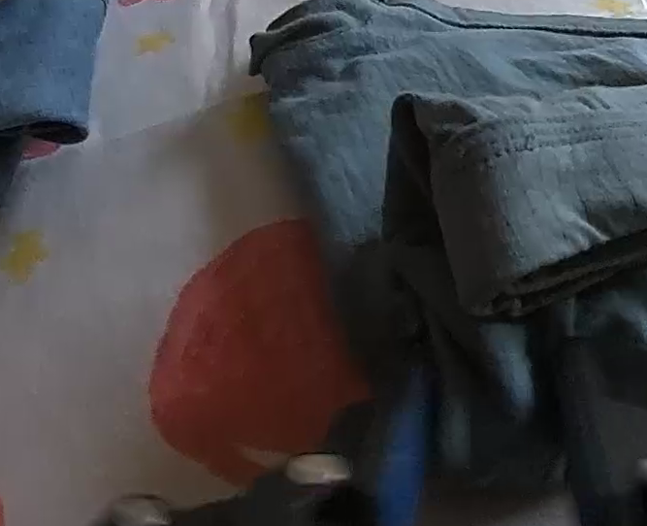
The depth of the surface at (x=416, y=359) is 11.1 cm.
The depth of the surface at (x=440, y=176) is 11.1 cm.
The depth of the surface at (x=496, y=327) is 10.7 cm.
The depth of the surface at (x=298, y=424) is 13.6 cm.
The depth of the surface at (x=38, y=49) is 16.1 cm.
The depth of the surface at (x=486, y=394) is 10.8 cm.
